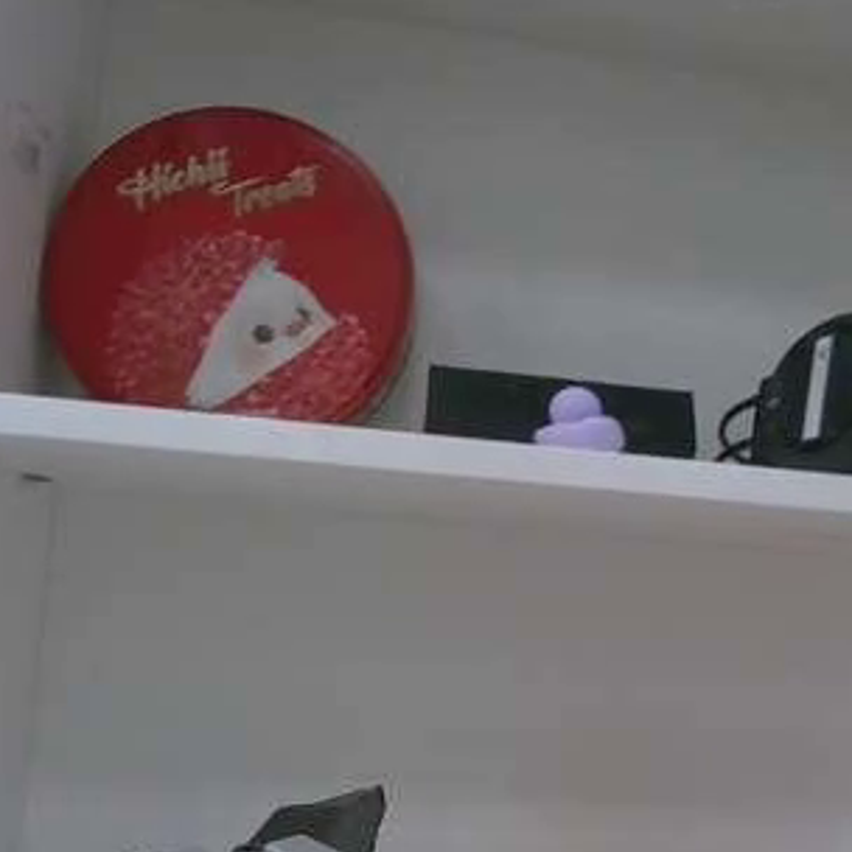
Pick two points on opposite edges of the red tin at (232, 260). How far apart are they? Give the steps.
Real size ≈ 21.5 cm
Opposite edges: (46, 243), (412, 277)
Apparent size = √((412 − 46)² + (277 − 243)²) = 368 px
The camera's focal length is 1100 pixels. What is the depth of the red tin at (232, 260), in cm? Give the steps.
Depth = focal length × real size ÷ apparent size = 1100 × 21.5 ÷ 368 = 64.3 cm
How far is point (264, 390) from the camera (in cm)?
65.4
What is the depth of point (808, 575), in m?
0.776
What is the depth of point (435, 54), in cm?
75.4
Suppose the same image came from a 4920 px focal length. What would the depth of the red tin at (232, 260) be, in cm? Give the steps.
Depth = focal length × real size ÷ apparent size = 4920 × 21.5 ÷ 368 = 287.4 cm
